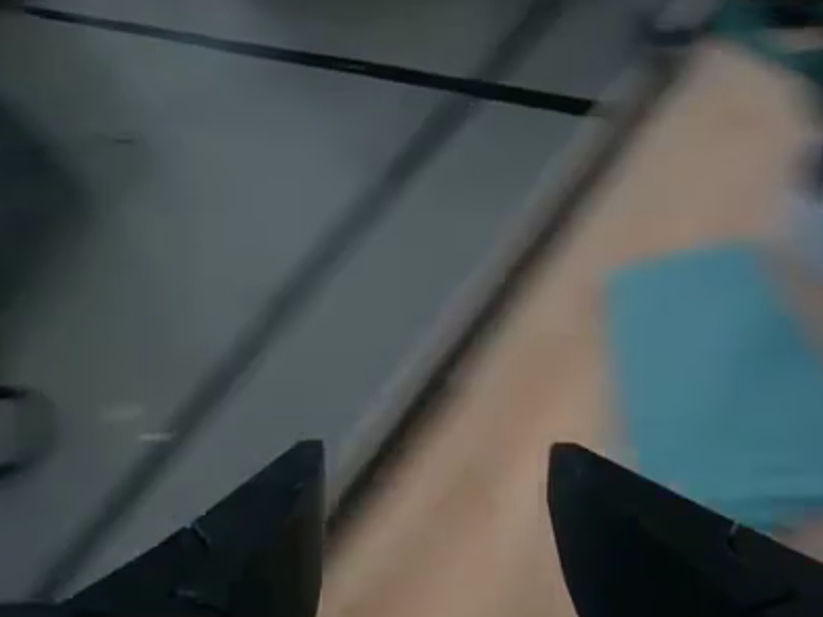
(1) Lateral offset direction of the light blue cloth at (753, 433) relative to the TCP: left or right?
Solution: Right
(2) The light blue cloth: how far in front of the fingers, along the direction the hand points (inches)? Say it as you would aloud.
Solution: Twelve inches
